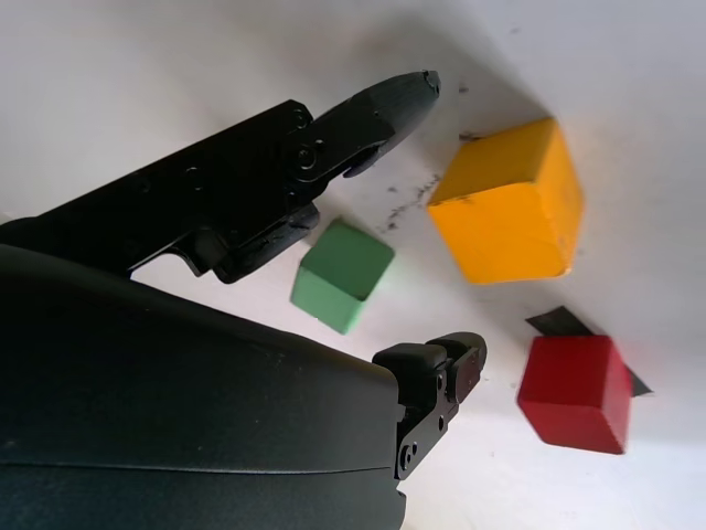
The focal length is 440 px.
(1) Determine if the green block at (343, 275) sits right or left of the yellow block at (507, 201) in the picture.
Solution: left
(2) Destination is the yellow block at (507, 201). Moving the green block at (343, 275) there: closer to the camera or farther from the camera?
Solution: closer
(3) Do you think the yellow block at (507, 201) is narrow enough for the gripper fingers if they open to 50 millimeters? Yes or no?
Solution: no
